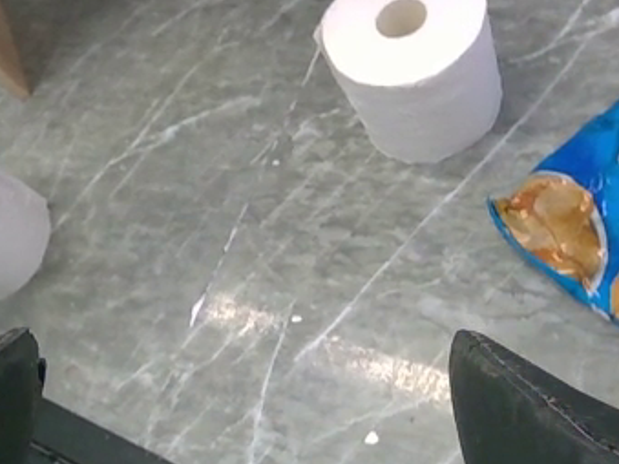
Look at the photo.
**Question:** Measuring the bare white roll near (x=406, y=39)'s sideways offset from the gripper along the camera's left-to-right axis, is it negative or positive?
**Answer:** Positive.

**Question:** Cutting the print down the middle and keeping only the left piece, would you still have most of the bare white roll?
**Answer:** No.

